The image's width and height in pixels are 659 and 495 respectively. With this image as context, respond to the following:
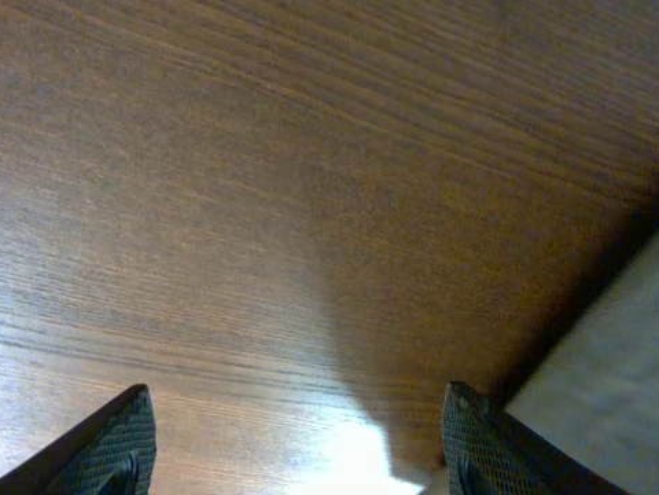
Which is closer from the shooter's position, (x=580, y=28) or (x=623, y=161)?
(x=580, y=28)

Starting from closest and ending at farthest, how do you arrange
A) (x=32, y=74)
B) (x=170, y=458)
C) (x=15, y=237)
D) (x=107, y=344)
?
(x=32, y=74)
(x=15, y=237)
(x=107, y=344)
(x=170, y=458)

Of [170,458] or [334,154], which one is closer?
[334,154]

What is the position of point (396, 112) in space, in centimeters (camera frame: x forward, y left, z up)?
(22.1, -3.2, 6.6)

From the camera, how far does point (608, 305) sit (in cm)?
26.5

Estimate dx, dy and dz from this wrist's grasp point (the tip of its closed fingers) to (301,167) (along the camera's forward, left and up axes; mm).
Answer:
(128, 8, 74)

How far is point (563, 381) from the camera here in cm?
27.6

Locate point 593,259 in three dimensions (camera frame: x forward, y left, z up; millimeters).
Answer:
(271, -156, -7)

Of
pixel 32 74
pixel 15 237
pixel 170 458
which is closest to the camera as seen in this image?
pixel 32 74

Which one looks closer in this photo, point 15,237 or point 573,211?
point 15,237

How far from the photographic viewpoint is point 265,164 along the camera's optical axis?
0.720 feet

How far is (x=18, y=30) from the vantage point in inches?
7.18

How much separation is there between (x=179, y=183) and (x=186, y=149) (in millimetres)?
17

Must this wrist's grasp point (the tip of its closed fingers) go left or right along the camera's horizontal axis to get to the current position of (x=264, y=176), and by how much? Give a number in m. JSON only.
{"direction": "left", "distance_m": 0.026}

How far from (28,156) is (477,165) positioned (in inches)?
8.73

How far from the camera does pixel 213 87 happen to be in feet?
0.667

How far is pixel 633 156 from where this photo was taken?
250mm

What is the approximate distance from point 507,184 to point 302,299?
127mm

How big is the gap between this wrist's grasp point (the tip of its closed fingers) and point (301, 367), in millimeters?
175

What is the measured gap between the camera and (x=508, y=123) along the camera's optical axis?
9.14 inches

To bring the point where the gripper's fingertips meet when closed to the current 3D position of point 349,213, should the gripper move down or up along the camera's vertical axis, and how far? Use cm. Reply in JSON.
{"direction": "up", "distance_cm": 5.2}

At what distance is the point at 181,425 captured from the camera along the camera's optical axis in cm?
26.8

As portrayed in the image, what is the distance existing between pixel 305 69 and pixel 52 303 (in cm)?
17.7

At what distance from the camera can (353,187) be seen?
23.1 centimetres

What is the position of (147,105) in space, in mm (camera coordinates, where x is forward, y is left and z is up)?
(201, 84, 66)

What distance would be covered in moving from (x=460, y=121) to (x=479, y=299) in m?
0.104

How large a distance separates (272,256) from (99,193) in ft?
0.300
